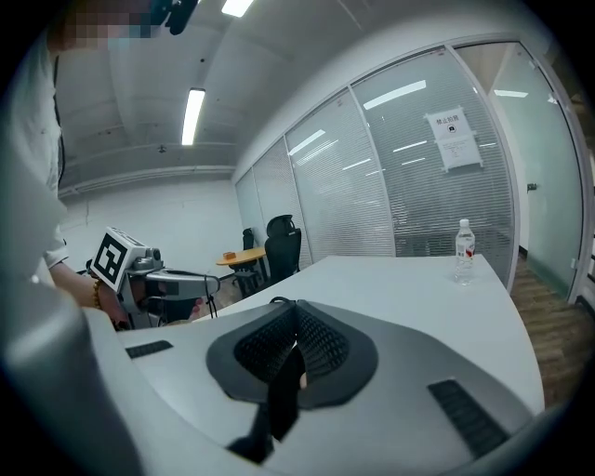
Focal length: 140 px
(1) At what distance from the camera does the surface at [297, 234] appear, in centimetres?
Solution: 127.2 cm, roughly.
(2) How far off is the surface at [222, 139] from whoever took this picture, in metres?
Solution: Depth: 2.711 m.
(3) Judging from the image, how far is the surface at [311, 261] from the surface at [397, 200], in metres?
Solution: That's roughly 1.314 m.
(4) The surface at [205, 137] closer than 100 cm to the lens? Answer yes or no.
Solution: No
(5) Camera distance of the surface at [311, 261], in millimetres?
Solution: Estimated at 1952 mm.
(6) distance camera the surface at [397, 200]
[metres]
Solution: About 1.040 m from the camera.
